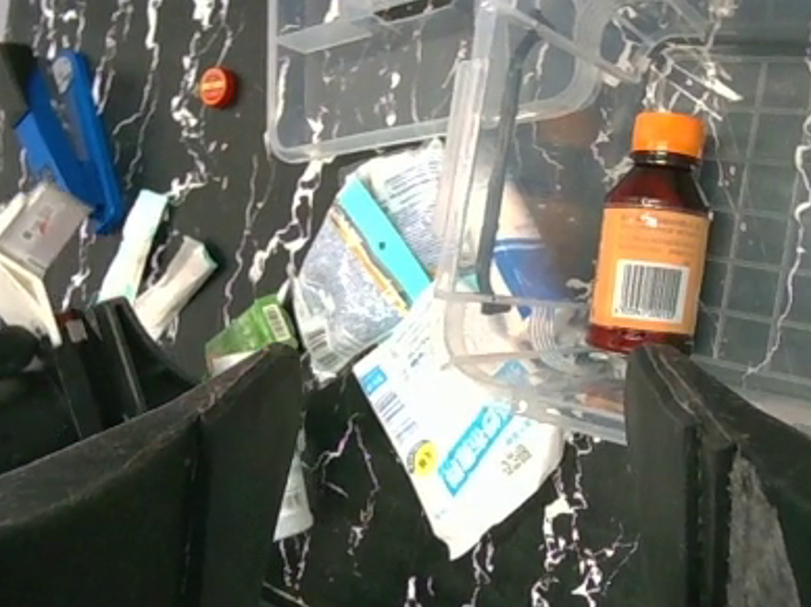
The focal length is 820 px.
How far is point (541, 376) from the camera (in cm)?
28.4
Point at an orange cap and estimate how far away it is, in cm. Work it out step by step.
Position in the image: (659, 132)
Endpoints: (635, 130), (703, 137)
Apparent size = √((703 − 635)² + (137 − 130)²) = 68 px
Actual size ≈ 2.8 cm
Distance = focal length × actual size ÷ apparent size = 820 × 2.8 ÷ 68 = 33.8 cm
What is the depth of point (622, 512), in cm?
36.9
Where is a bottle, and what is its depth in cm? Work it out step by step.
Position in the image: (655, 215)
Endpoints: (603, 227), (704, 240)
Apparent size = √((704 − 603)² + (240 − 227)²) = 102 px
Actual size ≈ 4.0 cm
Distance = focal length × actual size ÷ apparent size = 820 × 4.0 ÷ 102 = 32.2 cm
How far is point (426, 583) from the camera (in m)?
0.424
